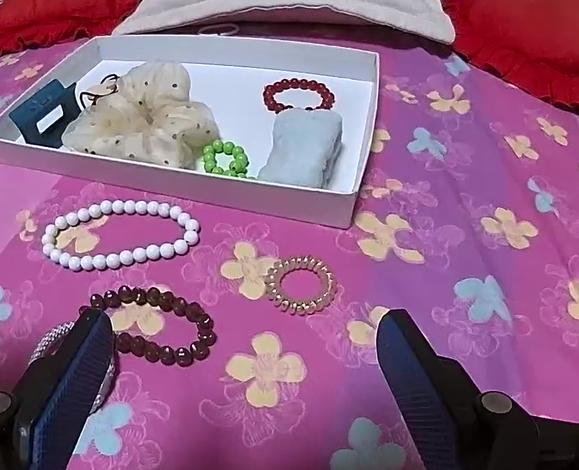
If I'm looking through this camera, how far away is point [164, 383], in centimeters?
~21.6 cm
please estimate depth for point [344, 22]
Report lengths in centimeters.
~48.4 cm
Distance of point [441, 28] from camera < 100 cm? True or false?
True
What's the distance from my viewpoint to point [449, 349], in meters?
~0.229 m
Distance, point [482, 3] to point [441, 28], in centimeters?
~10.5 cm
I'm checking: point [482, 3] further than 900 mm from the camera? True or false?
False
